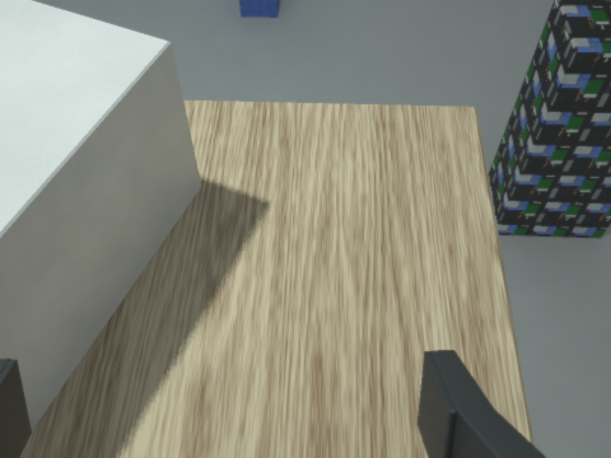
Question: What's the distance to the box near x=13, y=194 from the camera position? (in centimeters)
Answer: 18.3

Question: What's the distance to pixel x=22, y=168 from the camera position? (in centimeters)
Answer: 18.9

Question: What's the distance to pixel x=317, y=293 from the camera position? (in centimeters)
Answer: 26.1

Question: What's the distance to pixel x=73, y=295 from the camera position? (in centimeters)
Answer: 22.1

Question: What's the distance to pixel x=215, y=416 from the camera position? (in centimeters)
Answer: 23.1

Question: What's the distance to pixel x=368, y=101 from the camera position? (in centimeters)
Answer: 167.5

